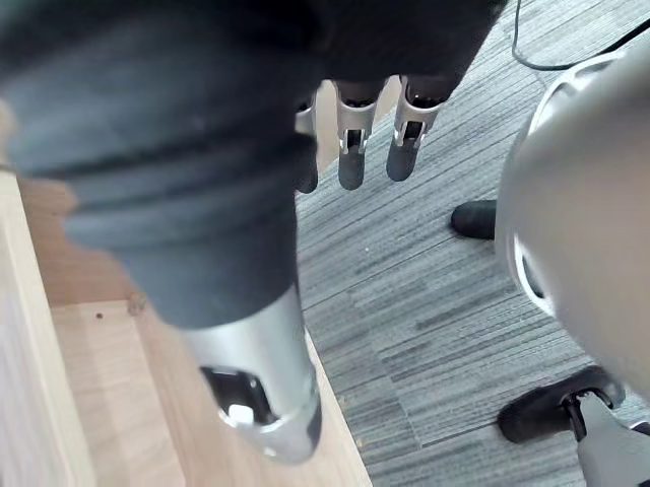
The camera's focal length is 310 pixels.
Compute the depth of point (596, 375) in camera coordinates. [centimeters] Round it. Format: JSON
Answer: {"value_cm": 47}
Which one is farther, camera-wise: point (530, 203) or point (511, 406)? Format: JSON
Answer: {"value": "point (511, 406)"}
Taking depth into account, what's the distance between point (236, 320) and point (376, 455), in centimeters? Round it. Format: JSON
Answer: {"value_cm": 67}
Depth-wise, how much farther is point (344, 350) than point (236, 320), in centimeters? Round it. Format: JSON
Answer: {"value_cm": 57}
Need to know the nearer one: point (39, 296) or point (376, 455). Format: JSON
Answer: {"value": "point (39, 296)"}
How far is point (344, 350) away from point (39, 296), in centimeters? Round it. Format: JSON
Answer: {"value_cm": 51}
